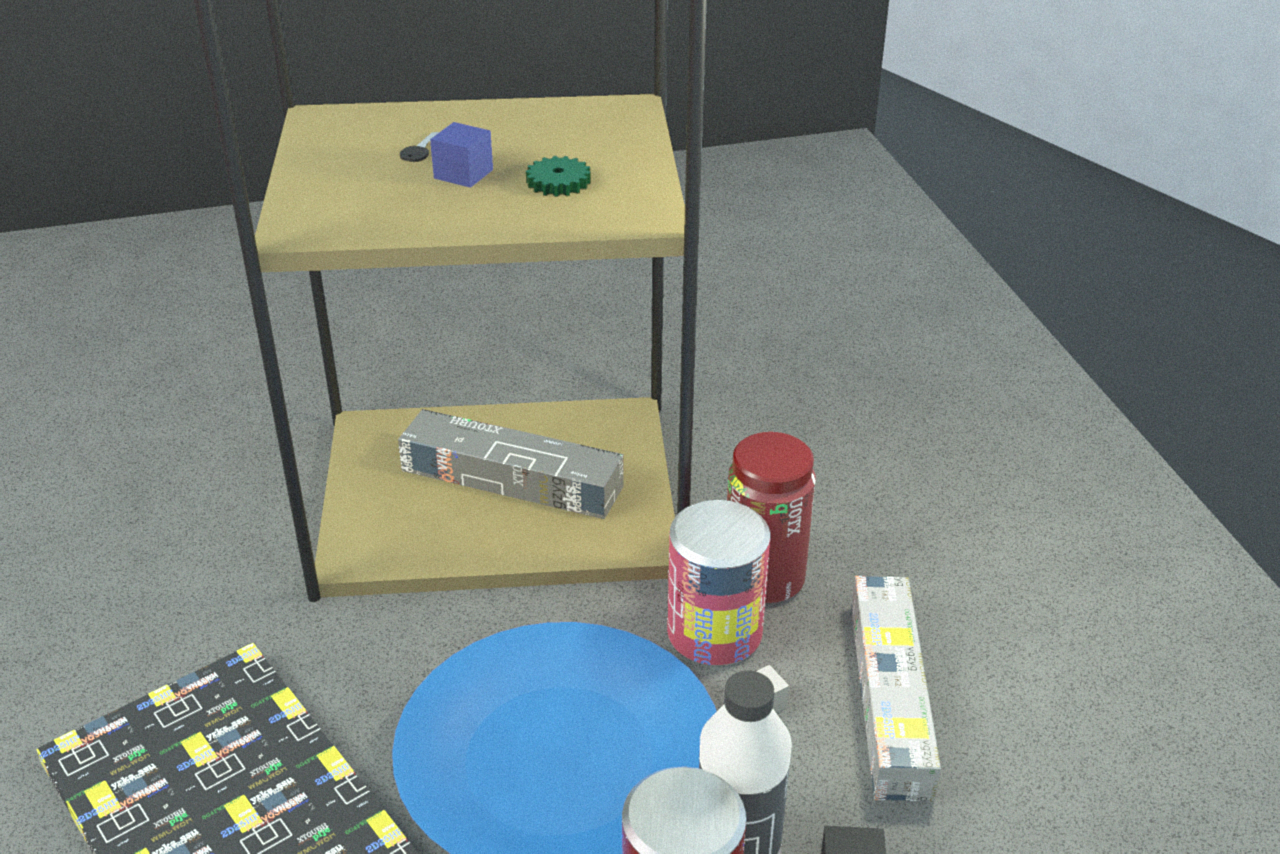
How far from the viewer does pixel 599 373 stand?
4.598 feet

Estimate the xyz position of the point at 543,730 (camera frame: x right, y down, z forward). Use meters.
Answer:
(-0.070, 0.220, 1.039)

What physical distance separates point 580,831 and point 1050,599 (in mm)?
436

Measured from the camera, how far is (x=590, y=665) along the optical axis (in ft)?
3.546

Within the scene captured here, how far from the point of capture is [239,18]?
1.544 metres

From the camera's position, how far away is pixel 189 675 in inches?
41.85

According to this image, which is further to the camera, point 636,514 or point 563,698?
point 636,514

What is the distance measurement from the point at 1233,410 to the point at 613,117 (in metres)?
1.918

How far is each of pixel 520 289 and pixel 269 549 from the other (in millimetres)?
449

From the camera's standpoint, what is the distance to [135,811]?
96.5cm

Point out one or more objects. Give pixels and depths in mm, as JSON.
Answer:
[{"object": "plate", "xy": [544, 738], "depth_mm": 1033}, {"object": "jar", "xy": [779, 500], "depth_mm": 1078}]

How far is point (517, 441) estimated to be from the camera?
1232 mm

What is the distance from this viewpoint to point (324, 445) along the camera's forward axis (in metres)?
1.310

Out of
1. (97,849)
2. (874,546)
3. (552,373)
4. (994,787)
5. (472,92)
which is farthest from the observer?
(472,92)

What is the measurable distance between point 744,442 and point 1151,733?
36.6 cm

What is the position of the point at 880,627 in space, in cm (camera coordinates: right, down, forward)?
(18.1, 15.1, 107.8)

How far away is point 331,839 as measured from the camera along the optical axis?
0.948 m

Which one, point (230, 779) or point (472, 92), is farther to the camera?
point (472, 92)
